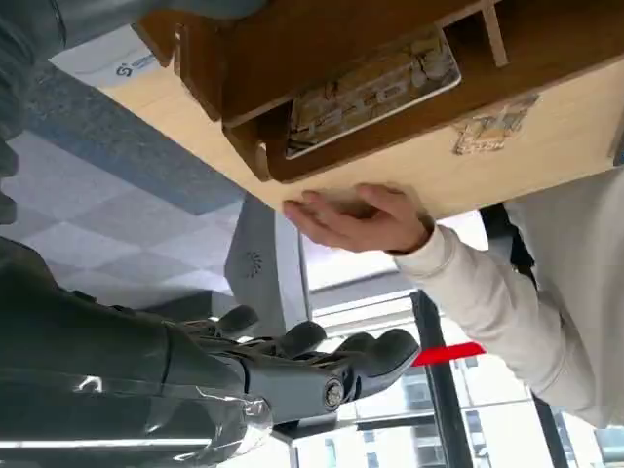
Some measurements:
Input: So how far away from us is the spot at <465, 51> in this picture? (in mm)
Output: 154
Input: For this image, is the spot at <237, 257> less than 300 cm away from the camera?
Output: Yes.
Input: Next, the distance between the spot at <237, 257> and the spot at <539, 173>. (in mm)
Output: 1063
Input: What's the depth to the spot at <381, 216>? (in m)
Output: 0.498
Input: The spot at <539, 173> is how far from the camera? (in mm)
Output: 501
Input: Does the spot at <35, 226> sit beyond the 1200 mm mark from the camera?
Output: Yes.
